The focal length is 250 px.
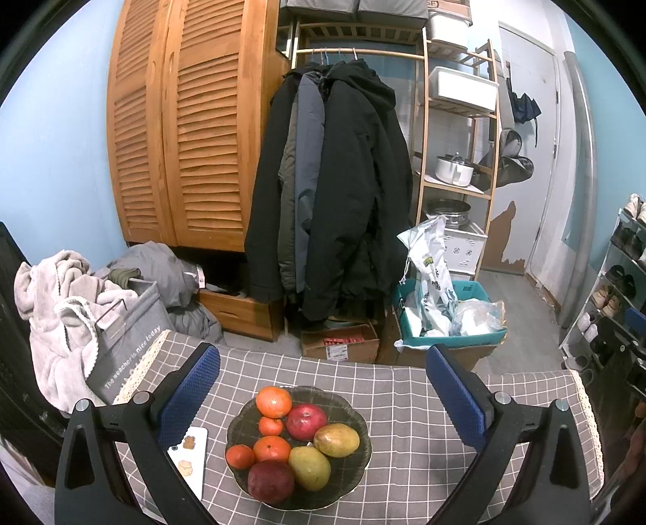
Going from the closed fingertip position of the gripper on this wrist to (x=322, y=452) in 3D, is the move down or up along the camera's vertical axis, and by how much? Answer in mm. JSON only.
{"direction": "down", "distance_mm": 250}

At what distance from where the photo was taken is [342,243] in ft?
2.033

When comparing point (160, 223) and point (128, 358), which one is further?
point (160, 223)

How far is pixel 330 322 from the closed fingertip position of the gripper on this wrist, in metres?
0.874

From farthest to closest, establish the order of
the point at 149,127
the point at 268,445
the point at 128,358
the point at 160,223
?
the point at 160,223 → the point at 149,127 → the point at 128,358 → the point at 268,445

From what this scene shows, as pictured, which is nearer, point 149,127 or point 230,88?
point 230,88

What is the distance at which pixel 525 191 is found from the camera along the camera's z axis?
1.277 m

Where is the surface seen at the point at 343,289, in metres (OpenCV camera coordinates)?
(0.073, 0.054, 0.806)

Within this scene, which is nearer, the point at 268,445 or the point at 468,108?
the point at 268,445

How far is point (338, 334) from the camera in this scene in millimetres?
925

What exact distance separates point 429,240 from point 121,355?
879mm

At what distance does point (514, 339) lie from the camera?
1.021 meters

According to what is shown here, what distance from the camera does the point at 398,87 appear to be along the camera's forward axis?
0.825 metres

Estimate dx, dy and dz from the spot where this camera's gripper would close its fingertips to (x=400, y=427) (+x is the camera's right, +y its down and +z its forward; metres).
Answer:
(0.144, 0.248, 0.240)

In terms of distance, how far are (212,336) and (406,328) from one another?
75.7cm

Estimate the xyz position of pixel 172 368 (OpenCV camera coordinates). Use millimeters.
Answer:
(-343, 221, 467)

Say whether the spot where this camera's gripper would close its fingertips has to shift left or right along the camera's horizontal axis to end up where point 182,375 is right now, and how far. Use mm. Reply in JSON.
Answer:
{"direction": "left", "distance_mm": 53}

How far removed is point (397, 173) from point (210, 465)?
81.4cm

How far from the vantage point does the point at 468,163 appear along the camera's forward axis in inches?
29.04

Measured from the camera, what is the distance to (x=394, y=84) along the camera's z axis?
32.29 inches

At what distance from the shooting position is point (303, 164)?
58.3cm

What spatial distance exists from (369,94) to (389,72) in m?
0.475

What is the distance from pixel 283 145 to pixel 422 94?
26.21 inches

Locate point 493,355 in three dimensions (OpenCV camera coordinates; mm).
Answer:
(845, 404, 951)

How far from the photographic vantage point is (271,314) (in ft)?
3.110

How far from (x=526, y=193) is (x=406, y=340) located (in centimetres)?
162.3

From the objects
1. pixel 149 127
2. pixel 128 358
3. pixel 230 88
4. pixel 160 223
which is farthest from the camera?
pixel 160 223
